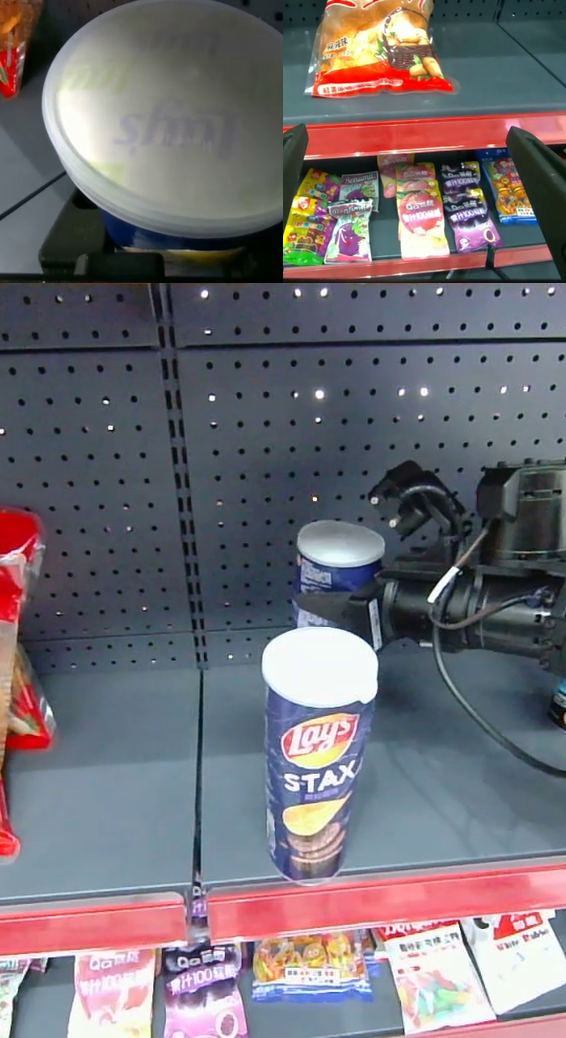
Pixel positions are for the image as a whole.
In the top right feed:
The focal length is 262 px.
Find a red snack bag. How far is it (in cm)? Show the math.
Location: (377, 48)
Edges: (314, 48), (432, 48)
Size in pixels = 432 - 314 = 118 px
True size ≈ 15.1 cm
Distance = focal length · true size / size in pixels = 262 · 15.1 / 118 = 33.5 cm
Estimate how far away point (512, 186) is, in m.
0.691
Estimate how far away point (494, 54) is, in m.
0.421
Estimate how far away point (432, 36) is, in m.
0.470
